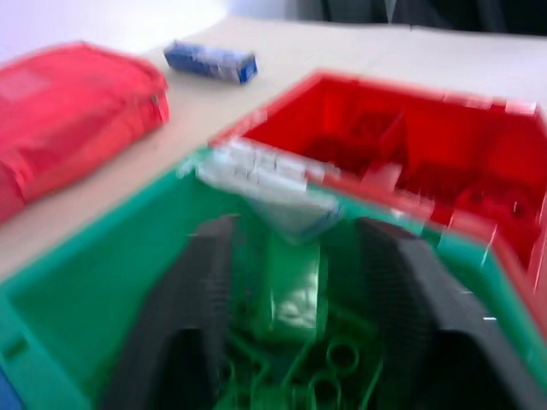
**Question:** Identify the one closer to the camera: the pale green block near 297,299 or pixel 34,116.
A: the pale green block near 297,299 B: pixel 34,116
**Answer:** A: the pale green block near 297,299

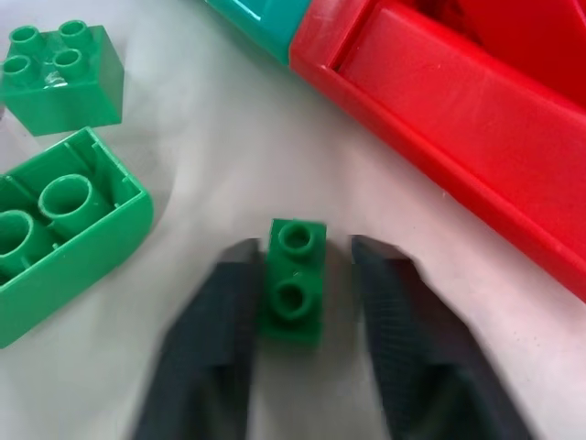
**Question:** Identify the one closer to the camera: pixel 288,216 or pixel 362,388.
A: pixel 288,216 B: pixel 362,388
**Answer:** B: pixel 362,388

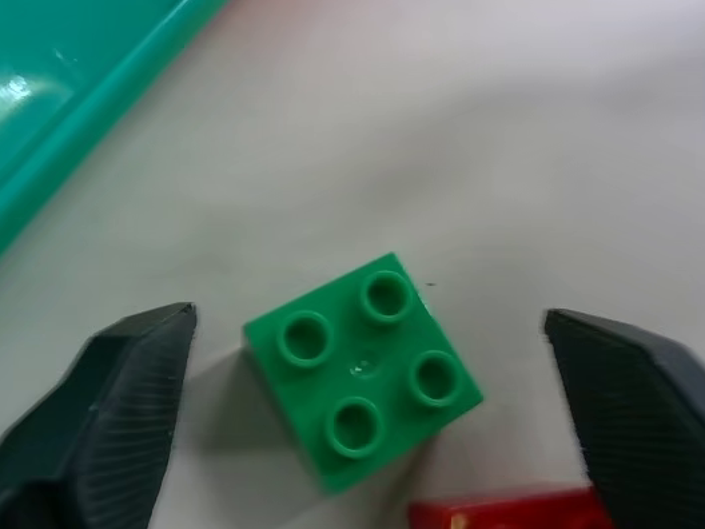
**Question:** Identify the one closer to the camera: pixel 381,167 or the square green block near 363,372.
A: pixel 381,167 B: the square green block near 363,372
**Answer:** B: the square green block near 363,372

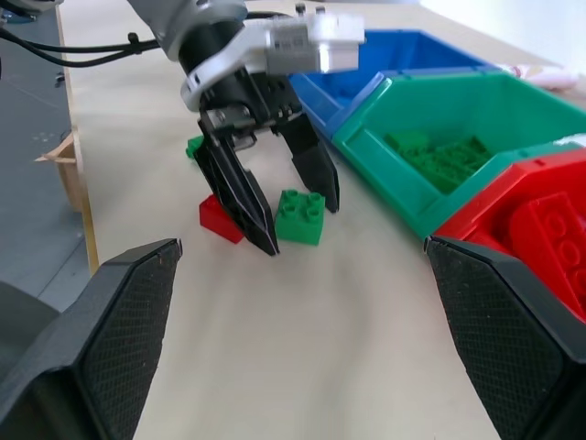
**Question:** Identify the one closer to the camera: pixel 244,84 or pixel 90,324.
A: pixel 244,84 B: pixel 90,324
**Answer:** B: pixel 90,324

